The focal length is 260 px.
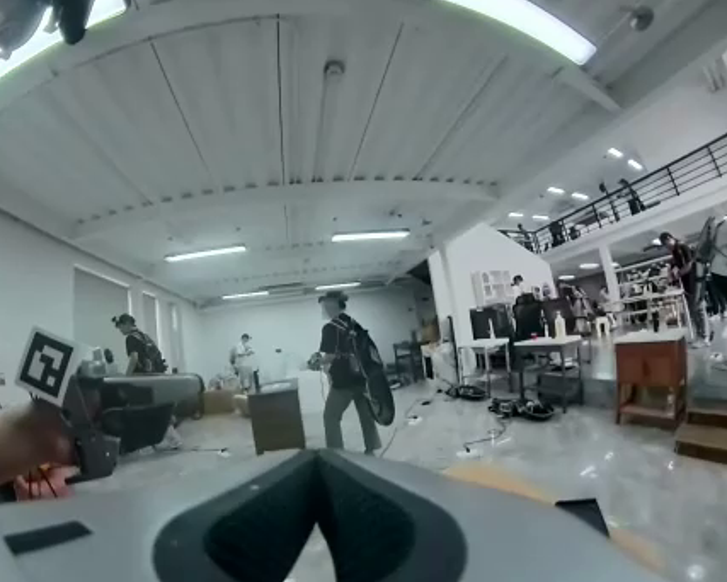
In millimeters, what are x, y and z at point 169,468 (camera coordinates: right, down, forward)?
(-1848, 1732, 1676)

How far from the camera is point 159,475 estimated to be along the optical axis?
152.2 centimetres

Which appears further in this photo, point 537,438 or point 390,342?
point 390,342

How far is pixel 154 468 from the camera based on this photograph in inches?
63.83

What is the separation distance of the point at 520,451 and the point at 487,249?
444.2 cm

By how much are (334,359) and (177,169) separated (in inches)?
88.34

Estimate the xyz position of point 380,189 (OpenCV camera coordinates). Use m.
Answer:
(0.214, -1.167, 2.915)

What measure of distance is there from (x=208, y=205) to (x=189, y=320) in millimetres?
3130

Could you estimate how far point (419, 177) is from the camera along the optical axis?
3031 mm

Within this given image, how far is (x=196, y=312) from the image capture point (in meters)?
4.449

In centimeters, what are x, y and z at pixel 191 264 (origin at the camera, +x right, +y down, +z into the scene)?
(-294.1, -52.6, 380.6)

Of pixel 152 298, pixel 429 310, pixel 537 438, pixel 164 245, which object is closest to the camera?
pixel 537 438

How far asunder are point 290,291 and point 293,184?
2.671 metres

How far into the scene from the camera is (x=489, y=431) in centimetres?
228.0

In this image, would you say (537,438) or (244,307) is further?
(244,307)

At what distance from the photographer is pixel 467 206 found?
154.17 inches

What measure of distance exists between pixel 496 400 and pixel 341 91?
348.5 cm

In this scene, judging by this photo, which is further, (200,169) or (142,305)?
(142,305)

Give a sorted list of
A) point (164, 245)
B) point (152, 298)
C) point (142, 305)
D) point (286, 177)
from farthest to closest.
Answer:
point (152, 298) > point (142, 305) > point (164, 245) > point (286, 177)

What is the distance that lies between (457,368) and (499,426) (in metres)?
2.128

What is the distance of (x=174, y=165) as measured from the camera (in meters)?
1.835

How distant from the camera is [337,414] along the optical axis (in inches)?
77.98

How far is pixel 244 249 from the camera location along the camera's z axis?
3.237 m
